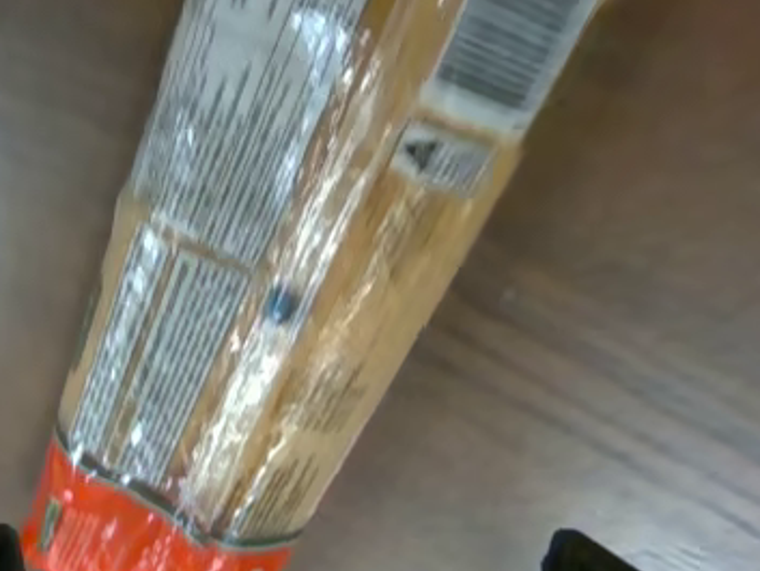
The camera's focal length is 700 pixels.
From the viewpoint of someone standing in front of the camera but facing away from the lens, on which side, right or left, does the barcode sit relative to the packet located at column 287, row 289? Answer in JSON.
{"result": "right"}
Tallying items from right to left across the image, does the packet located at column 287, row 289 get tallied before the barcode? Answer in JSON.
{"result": "no"}
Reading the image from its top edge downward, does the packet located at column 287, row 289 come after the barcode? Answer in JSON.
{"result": "yes"}
